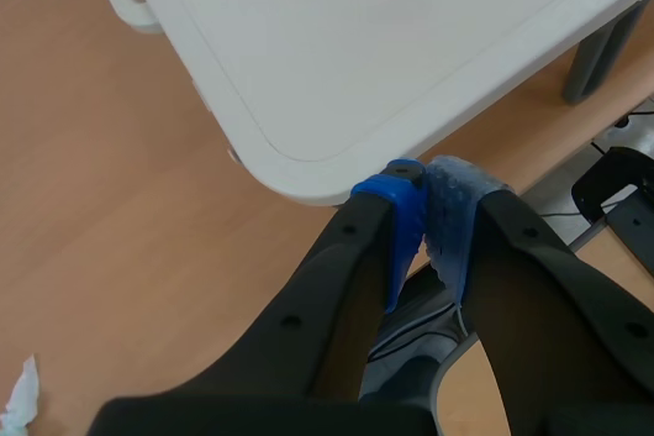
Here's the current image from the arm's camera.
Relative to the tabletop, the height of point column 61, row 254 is 0.0 inches.
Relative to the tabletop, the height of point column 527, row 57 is 8.6 inches.
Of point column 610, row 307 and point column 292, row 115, point column 610, row 307 is higher.
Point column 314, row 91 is 8.7 inches above the tabletop.
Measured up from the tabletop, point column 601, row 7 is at 8.6 inches.
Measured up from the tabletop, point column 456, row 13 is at 8.6 inches.
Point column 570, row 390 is 16.3 inches above the tabletop.
